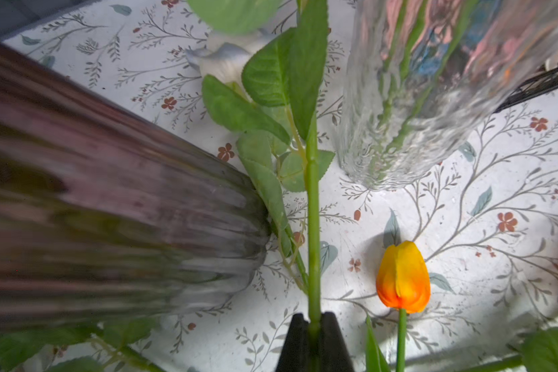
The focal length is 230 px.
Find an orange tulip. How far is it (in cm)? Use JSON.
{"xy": [403, 285], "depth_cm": 14.4}
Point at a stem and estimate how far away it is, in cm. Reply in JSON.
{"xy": [512, 361], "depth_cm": 15.0}
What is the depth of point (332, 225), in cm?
18.6
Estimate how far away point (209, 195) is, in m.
0.107
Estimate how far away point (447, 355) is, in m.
0.159
